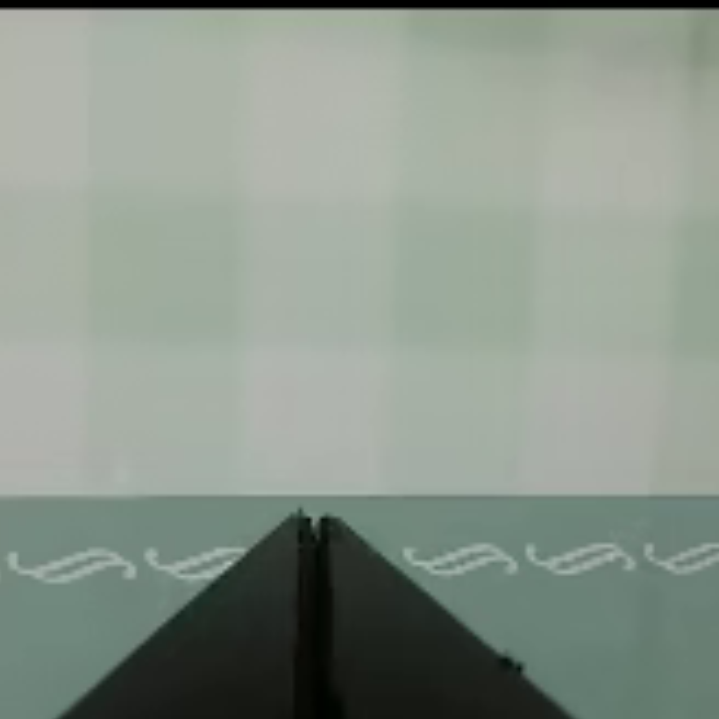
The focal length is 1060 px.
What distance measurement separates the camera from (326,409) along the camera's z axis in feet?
0.919

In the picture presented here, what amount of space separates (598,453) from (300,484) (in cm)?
8.4

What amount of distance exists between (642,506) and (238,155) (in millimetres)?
148

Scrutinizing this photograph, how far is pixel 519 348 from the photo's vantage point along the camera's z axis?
0.287m

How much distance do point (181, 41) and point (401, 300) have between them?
8.6cm

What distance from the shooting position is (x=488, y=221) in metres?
0.282

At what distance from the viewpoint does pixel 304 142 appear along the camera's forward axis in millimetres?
272

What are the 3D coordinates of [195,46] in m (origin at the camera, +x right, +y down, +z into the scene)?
(-0.041, -0.078, 0.265)

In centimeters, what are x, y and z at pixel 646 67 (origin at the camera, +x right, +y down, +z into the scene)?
(7.6, -7.8, 28.5)

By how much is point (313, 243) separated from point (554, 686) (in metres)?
0.144

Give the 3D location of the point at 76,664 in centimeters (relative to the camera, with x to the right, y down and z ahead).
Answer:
(-7.5, 8.1, 27.6)

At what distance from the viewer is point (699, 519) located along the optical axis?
0.992ft

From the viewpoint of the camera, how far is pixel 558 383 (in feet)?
0.953

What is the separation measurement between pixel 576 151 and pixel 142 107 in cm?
11.4

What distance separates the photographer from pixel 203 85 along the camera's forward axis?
10.47 inches

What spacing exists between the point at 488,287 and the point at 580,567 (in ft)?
0.277

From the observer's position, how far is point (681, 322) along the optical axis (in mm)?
294

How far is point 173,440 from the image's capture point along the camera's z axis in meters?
0.274
